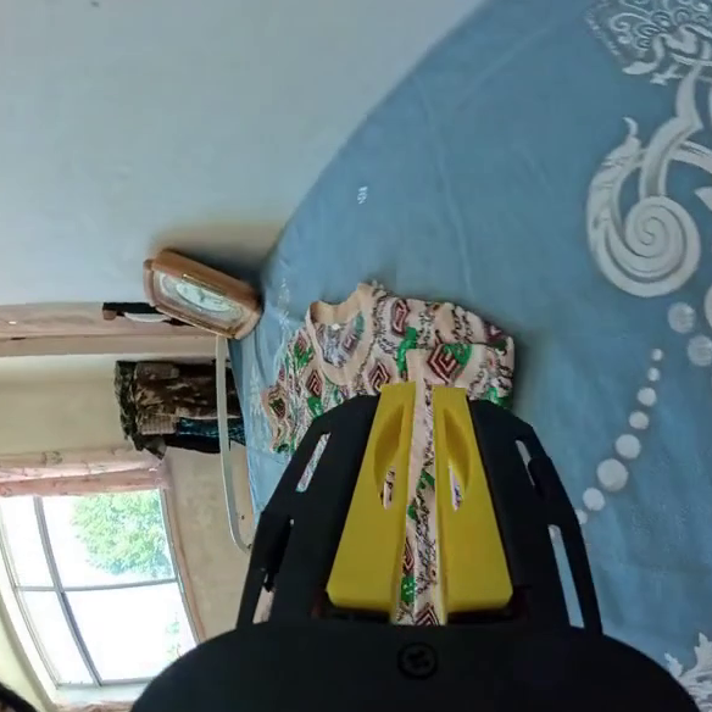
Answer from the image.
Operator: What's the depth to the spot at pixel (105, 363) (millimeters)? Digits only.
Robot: 2490
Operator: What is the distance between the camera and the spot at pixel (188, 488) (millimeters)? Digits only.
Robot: 3245
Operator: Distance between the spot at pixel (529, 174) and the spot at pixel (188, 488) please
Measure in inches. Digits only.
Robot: 152.3
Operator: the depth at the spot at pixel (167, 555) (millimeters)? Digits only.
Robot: 3187
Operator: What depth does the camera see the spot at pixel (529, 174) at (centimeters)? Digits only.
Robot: 25.2
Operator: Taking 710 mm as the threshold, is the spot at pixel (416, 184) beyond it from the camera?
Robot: nope
